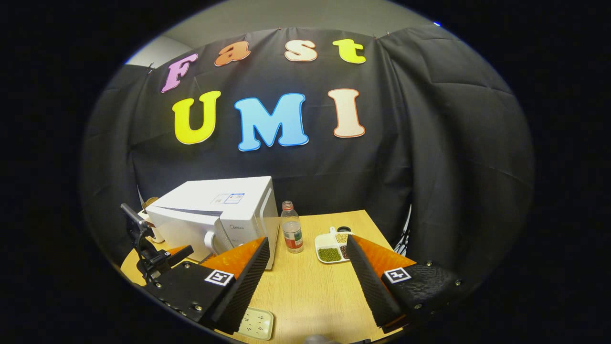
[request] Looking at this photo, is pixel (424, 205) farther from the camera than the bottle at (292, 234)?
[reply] yep
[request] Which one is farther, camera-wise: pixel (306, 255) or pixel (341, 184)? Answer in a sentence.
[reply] Between pixel (341, 184) and pixel (306, 255), the one that lies farther from the camera is pixel (341, 184).
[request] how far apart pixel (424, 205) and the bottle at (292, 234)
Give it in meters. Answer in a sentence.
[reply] A string stretched from pixel (424, 205) to the bottle at (292, 234) would measure 0.648 m.
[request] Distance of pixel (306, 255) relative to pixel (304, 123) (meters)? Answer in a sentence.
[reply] Pixel (306, 255) lies at a distance from pixel (304, 123) of about 0.636 m.
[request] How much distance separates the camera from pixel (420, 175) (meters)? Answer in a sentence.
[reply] Along the camera's viewing axis, pixel (420, 175) is 0.591 m out.
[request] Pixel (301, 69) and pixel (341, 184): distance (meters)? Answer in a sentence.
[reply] The Euclidean distance from pixel (301, 69) to pixel (341, 184) measures 0.720 m.
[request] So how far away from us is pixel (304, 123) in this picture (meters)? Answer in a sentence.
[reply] The depth at pixel (304, 123) is 0.688 m.
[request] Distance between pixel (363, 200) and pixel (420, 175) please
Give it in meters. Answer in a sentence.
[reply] distance from pixel (363, 200) to pixel (420, 175) is roughly 0.351 m
